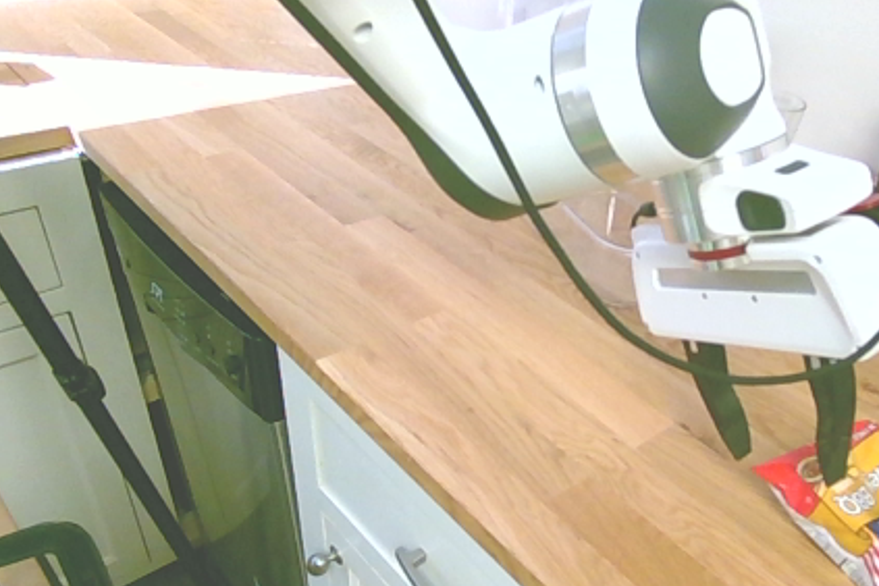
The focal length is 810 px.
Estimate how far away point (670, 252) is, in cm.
54.2
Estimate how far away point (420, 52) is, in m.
0.395
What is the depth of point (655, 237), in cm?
55.2
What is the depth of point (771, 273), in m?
0.476
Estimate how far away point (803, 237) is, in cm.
43.4
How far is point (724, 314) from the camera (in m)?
0.523
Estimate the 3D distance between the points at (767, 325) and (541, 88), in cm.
20.3
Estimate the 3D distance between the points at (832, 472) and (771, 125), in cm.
21.6
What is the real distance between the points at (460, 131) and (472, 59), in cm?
3.8
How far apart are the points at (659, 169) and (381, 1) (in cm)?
15.0
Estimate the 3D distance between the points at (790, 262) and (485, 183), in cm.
17.6
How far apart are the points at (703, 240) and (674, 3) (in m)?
0.148
